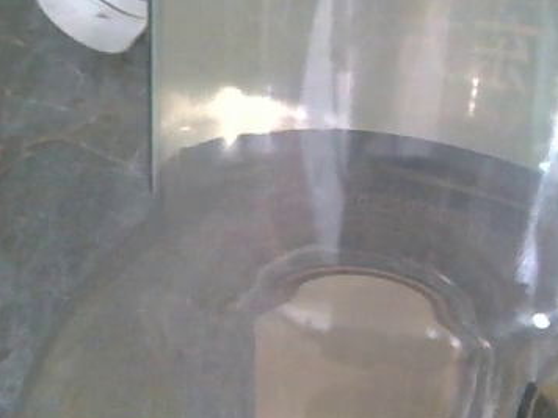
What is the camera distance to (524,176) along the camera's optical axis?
6.79 inches

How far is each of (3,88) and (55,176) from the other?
0.033 m

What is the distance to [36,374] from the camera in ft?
0.692

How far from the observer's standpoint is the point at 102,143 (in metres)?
0.200

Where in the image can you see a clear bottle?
[403, 215]

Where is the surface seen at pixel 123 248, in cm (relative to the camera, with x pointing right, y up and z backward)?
(-5.0, -1.3, -20.3)

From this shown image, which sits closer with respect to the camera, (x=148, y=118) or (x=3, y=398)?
(x=148, y=118)

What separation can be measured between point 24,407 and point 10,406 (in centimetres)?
1.4

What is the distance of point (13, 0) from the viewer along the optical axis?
0.200 meters

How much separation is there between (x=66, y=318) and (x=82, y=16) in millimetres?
99

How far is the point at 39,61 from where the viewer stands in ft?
0.658

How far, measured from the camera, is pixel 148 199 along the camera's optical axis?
0.199m

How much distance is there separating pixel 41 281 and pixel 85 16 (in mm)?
92

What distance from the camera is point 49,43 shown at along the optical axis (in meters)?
0.199

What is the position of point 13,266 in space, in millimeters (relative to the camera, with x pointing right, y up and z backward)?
(-89, -19, -213)

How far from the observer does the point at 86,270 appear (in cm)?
20.7
